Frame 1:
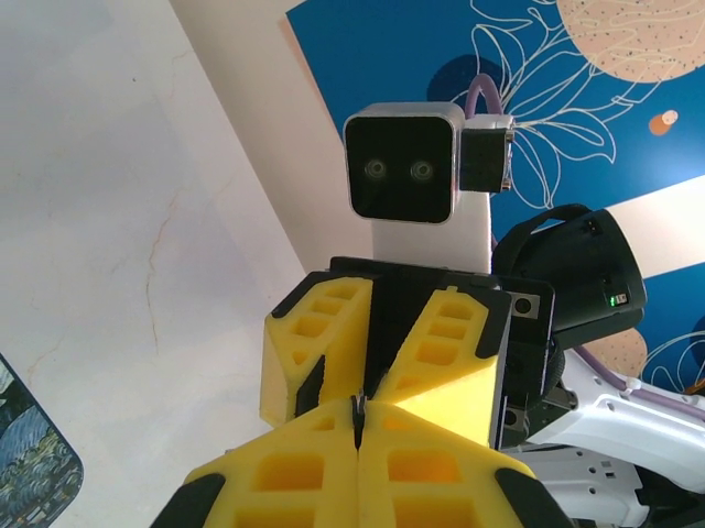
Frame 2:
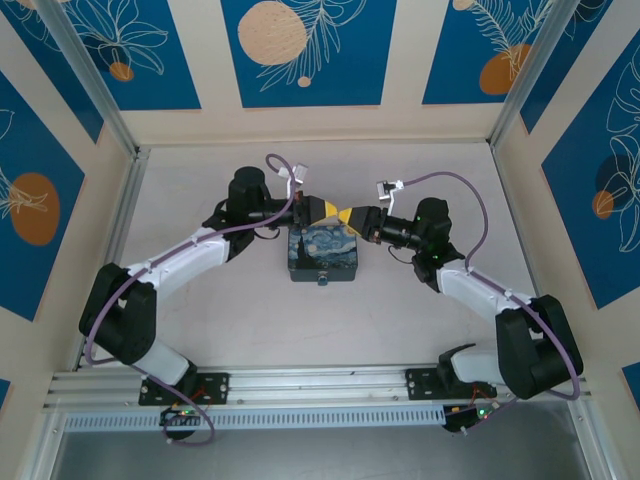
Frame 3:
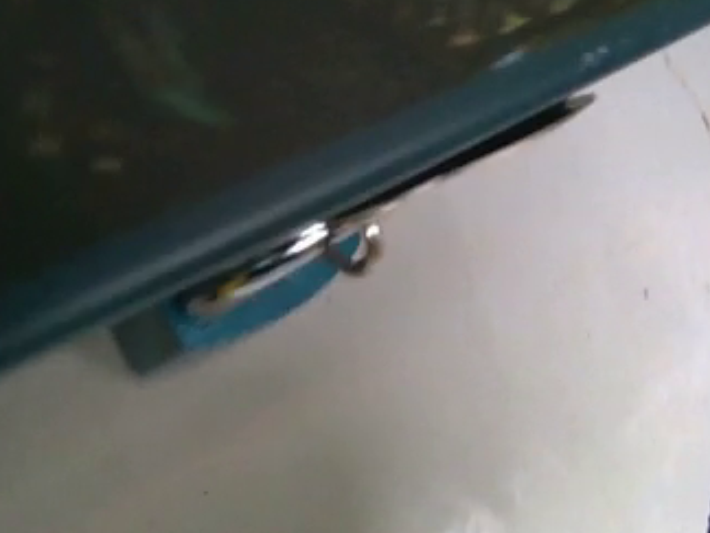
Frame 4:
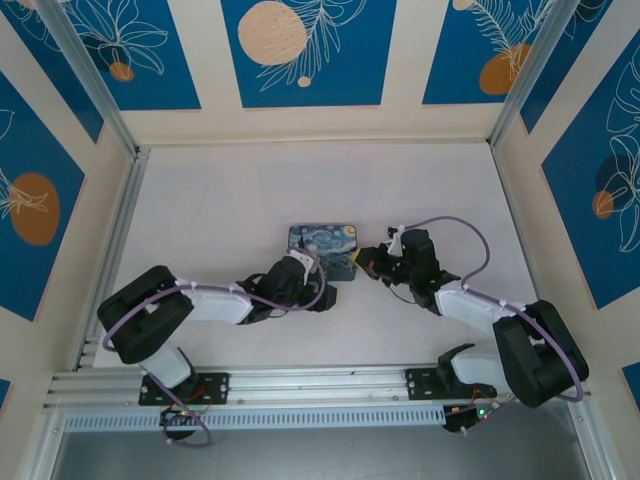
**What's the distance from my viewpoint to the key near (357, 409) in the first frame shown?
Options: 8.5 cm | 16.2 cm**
8.5 cm

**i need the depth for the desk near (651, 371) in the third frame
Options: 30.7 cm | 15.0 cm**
15.0 cm

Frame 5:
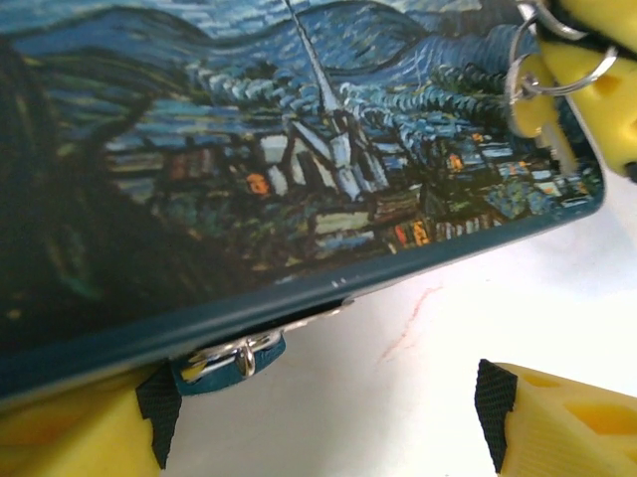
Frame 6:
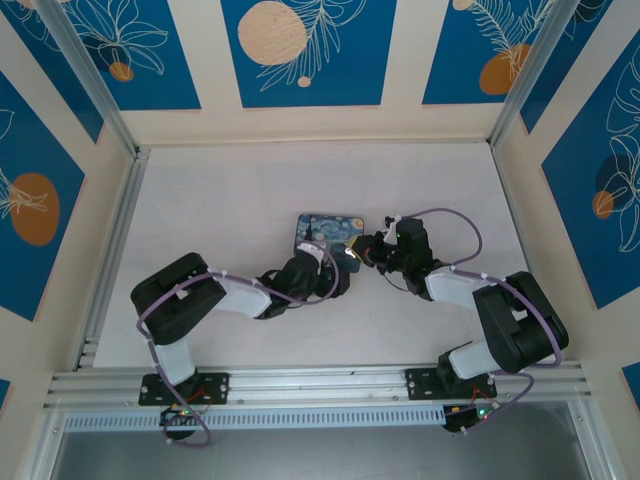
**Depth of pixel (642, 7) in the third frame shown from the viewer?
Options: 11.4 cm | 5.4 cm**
5.4 cm

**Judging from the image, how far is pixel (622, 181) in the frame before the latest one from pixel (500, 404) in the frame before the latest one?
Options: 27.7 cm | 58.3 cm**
27.7 cm

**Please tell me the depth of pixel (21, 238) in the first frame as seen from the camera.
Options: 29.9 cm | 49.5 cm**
29.9 cm

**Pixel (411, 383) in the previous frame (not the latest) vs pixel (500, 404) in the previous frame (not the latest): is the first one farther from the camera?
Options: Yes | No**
Yes

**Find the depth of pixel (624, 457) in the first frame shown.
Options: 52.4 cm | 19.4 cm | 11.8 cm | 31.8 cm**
31.8 cm

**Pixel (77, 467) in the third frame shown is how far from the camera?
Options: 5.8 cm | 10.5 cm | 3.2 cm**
10.5 cm

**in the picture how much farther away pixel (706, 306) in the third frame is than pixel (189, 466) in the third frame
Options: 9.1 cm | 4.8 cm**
4.8 cm

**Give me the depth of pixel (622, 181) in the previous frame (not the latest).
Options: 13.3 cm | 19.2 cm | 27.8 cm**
27.8 cm

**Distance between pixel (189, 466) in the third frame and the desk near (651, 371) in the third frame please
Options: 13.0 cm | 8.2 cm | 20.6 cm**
8.2 cm

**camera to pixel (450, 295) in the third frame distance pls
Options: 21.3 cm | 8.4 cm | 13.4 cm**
13.4 cm

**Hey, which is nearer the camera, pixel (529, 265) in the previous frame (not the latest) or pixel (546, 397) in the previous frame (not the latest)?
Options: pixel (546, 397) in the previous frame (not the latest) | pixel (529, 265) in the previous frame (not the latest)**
pixel (546, 397) in the previous frame (not the latest)

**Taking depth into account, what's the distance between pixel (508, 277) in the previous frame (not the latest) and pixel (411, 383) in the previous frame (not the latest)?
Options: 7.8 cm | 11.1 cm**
7.8 cm

